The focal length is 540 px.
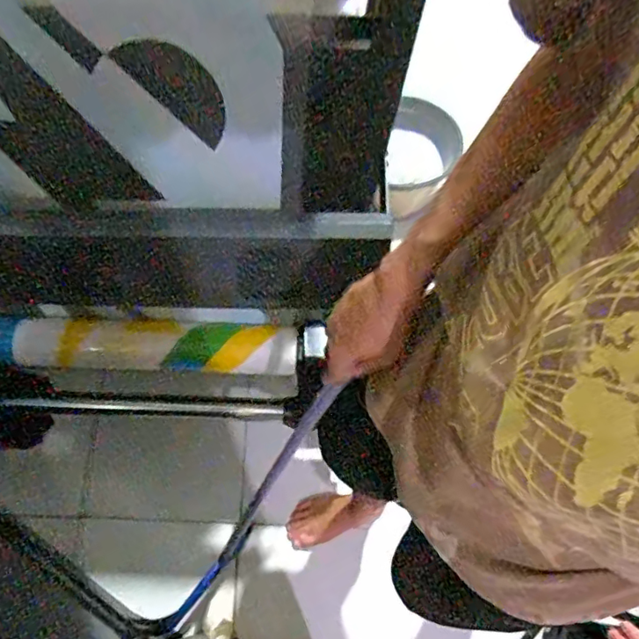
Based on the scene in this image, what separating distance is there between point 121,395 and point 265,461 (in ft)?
1.37

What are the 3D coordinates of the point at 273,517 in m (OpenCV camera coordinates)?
(-0.108, 0.469, 1.229)

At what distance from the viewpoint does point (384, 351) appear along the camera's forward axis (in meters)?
0.53

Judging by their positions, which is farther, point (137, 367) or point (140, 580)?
point (140, 580)

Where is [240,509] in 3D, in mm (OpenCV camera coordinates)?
(-192, 463, 1259)

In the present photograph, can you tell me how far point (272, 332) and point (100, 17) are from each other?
0.51 meters

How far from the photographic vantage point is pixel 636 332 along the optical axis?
269mm

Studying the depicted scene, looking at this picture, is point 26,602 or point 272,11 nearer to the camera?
point 272,11

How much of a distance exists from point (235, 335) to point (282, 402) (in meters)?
0.22

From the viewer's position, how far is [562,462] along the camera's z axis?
0.31 meters

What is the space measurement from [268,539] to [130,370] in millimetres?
523

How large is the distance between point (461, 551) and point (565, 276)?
334 mm

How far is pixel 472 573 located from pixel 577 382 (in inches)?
11.77

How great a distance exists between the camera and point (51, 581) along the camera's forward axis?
1063mm

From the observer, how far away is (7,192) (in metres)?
0.74

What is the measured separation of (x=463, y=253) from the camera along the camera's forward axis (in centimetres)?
44.5

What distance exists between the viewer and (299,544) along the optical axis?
1193 millimetres

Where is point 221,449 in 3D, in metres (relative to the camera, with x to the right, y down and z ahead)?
(-0.242, 0.321, 1.286)

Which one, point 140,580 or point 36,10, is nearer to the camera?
point 36,10

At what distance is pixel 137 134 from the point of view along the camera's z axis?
738mm

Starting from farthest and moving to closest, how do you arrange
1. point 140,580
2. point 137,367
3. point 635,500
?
point 140,580 > point 137,367 > point 635,500

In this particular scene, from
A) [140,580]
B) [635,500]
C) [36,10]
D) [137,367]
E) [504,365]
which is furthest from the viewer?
[140,580]

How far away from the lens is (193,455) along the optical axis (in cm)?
126.7
